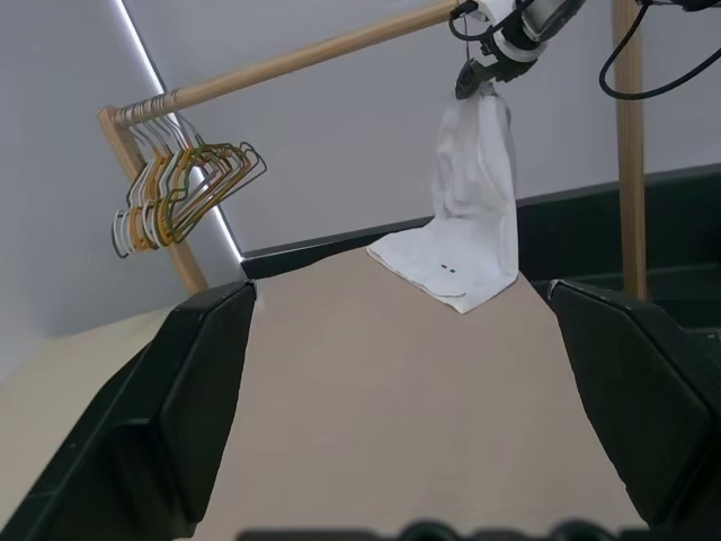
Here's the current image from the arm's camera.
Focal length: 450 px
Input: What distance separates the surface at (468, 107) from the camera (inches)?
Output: Roughly 23.0 inches from the viewpoint.
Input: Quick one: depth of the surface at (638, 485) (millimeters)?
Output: I'd say 73 millimeters.
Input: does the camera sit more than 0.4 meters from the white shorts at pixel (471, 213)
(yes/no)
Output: yes
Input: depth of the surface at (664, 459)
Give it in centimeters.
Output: Its depth is about 6.7 centimeters.
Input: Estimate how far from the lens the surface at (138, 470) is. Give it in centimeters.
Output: It's 6.3 centimeters away.
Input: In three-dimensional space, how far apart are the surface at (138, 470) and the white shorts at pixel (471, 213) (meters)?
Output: I'd say 0.623 meters.
